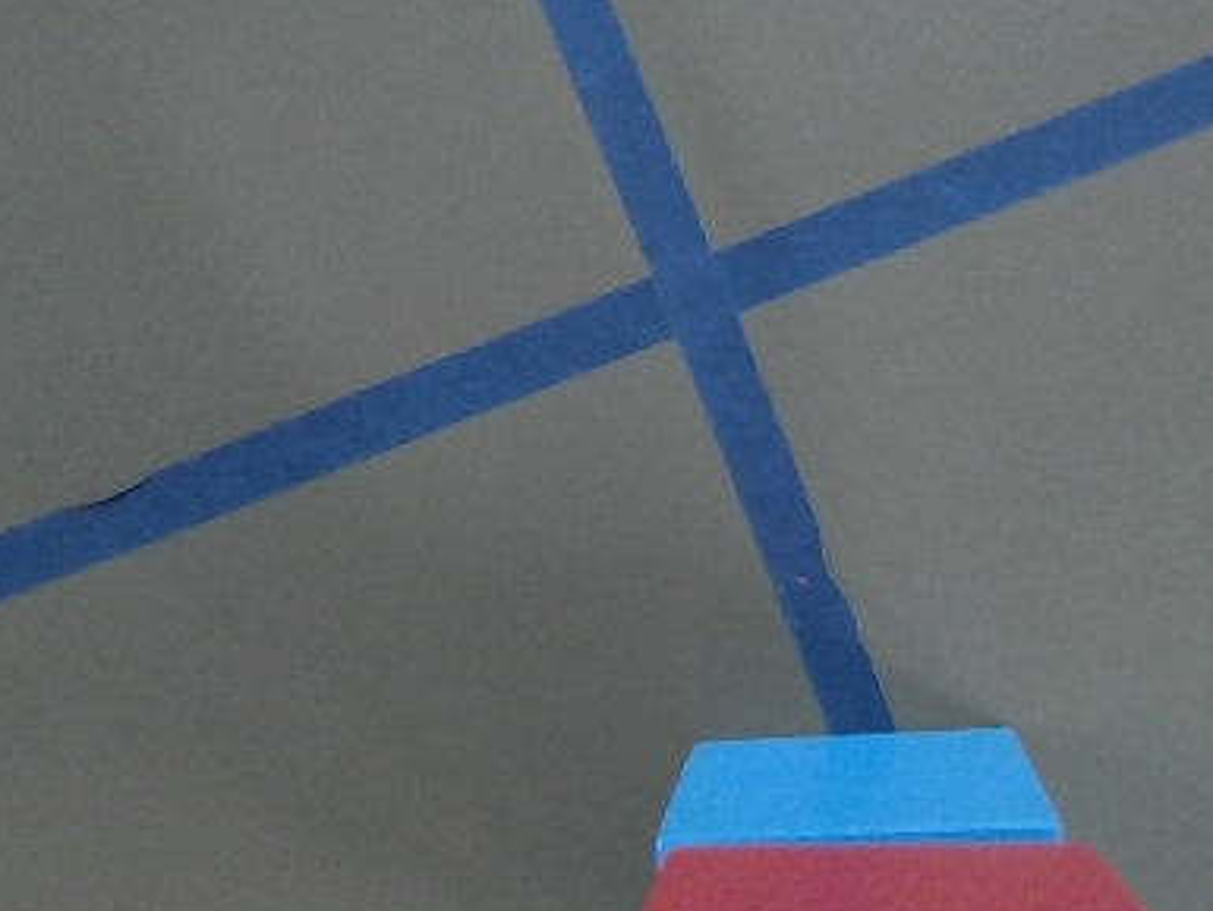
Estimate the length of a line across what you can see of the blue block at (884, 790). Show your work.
Physical size ≈ 4.8 cm
Endpoints: (672, 802), (1040, 782)
Size in the image = √((1040 − 672)² + (802 − 782)²) = 369 px
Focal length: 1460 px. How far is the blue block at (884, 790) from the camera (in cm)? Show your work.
Depth = focal length × physical size ÷ size in the image = 1460 × 4.8 ÷ 369 = 19.0 cm
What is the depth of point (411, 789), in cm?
22.9
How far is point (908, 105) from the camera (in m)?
0.221
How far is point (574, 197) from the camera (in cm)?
22.2
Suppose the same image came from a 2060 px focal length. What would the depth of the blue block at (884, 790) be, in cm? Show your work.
Depth = focal length × physical size ÷ size in the image = 2060 × 4.8 ÷ 369 = 26.8 cm
